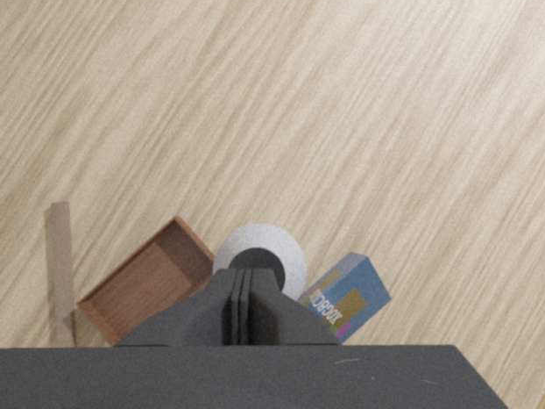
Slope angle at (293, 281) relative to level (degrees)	59
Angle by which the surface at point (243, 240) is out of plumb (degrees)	31
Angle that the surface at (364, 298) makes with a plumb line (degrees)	35
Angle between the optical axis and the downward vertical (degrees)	4
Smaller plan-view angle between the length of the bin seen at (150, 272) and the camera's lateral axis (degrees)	42
